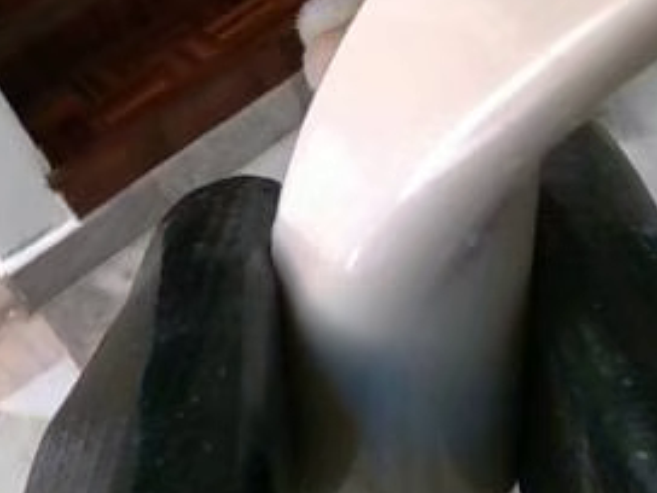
distance the surface at (x=341, y=230) to the surface at (x=568, y=351) (meters): 0.017
depth at the surface at (x=460, y=250) (meters): 0.065
the surface at (x=423, y=356) to the surface at (x=349, y=213) straight line (meters): 0.011
measured depth of the surface at (x=423, y=356) (meters): 0.069
